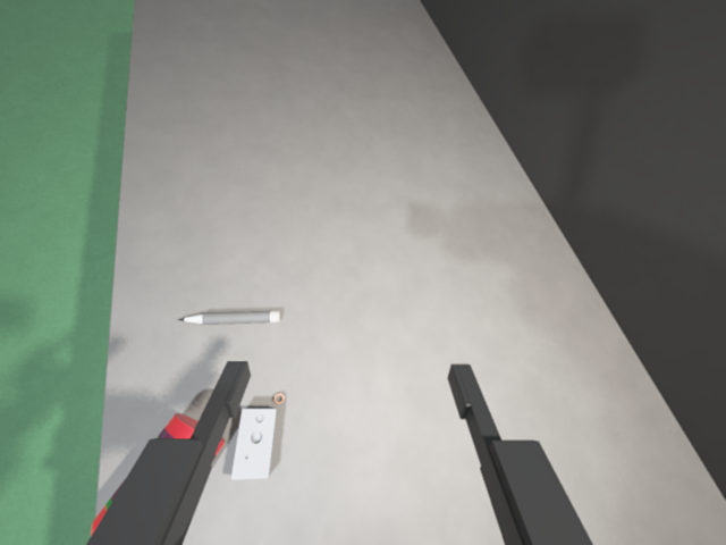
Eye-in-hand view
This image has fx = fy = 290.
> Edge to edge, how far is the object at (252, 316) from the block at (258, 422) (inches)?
4.6
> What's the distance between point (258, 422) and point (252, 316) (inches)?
5.7
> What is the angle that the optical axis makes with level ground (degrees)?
62
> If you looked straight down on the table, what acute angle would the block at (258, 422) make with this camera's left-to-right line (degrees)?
90
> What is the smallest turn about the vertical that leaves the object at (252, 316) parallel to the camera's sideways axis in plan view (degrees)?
6
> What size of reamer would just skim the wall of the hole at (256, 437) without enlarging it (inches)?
0.5
